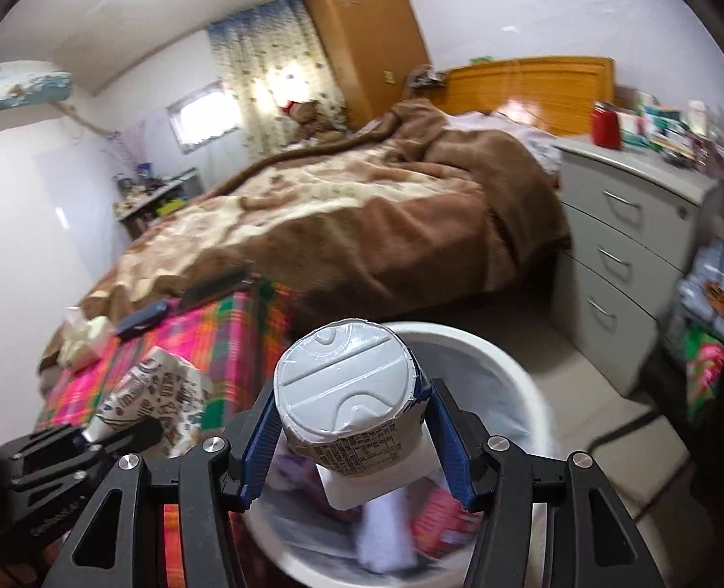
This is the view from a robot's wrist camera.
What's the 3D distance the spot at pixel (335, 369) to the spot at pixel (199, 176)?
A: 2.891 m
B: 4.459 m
A: 2.891 m

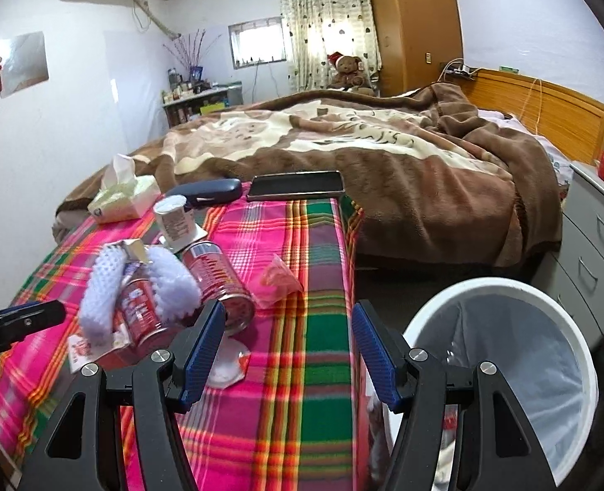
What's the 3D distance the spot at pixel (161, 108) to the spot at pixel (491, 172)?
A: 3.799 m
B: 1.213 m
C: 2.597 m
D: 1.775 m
C: 2.597 m

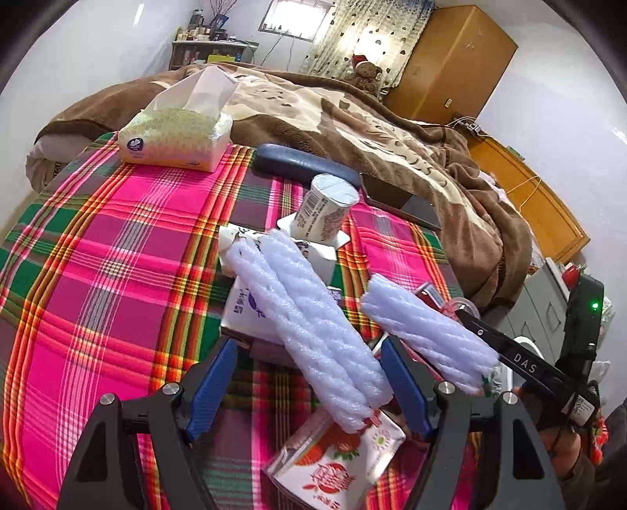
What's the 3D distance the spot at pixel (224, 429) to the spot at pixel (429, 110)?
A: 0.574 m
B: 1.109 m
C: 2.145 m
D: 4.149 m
C: 2.145 m

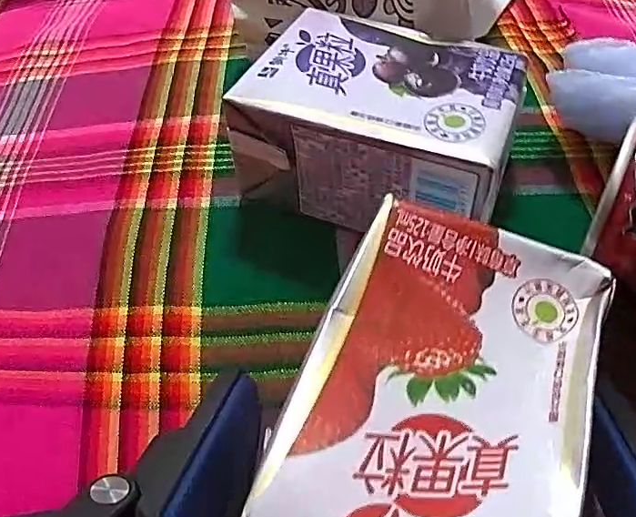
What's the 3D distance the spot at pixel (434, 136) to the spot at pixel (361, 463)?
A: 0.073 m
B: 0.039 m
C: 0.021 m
A: 0.073 m

